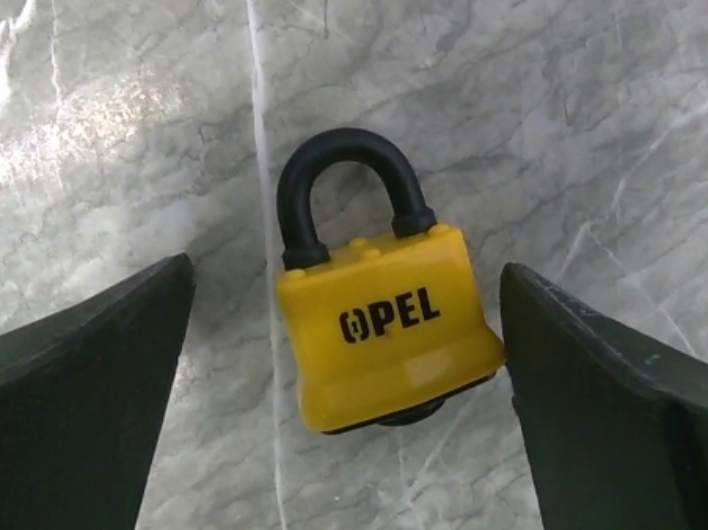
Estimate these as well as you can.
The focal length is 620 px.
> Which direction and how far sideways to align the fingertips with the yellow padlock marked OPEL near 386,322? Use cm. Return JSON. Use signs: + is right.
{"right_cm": 1.0}
